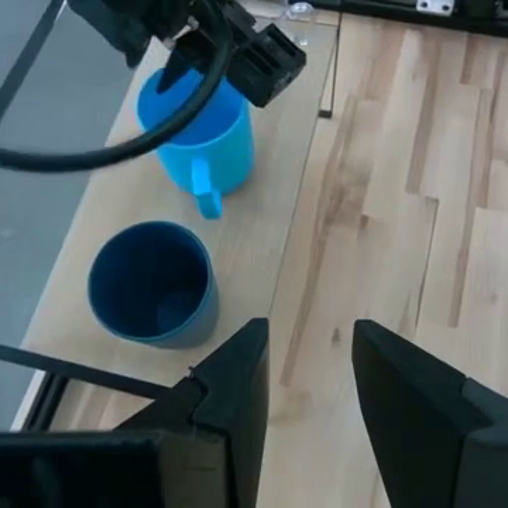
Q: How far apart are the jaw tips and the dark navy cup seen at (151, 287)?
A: About 268mm
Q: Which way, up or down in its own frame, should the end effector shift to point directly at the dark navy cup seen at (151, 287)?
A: Down
